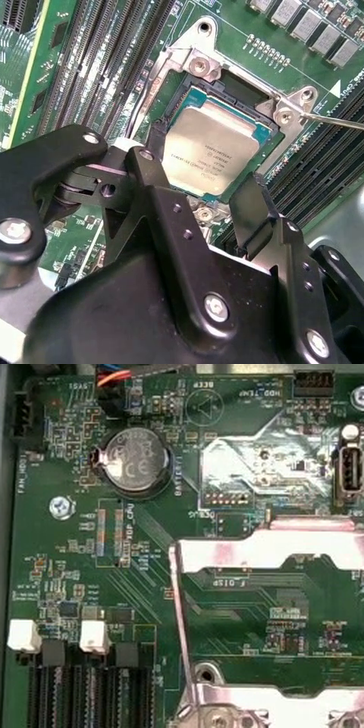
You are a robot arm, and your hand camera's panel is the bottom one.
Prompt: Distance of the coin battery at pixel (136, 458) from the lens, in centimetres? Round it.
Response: Roughly 17 centimetres from the viewpoint.

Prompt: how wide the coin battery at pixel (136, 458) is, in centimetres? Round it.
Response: Best guess: 2 centimetres.

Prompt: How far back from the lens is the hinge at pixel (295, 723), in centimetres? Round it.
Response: 16 centimetres.

